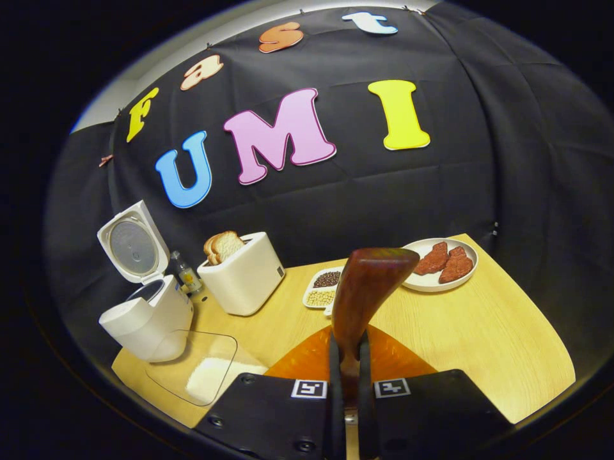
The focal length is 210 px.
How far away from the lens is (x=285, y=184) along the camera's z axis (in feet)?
2.177

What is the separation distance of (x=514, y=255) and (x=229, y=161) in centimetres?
114.5

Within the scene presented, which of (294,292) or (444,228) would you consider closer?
(294,292)

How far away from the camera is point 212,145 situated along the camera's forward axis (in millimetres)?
671

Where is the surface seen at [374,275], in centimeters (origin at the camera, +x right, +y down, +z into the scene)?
(2.8, 2.1, 8.0)

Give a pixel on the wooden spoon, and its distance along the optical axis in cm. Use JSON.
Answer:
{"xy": [362, 296], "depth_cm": 8.5}

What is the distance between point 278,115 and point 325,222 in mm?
445

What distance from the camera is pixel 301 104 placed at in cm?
54.8

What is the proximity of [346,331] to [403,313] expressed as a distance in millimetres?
268

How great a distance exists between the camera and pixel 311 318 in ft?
1.258

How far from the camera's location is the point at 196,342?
40.1 cm

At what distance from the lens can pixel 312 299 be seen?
0.432m

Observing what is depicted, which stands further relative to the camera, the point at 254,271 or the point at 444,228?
the point at 444,228

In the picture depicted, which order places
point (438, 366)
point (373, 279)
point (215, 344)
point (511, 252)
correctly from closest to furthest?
point (373, 279)
point (438, 366)
point (215, 344)
point (511, 252)

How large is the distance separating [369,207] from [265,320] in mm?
482

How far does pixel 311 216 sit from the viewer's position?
0.684m

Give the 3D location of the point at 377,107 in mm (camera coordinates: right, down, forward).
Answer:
(194, -440, 504)

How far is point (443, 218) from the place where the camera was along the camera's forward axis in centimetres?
58.2
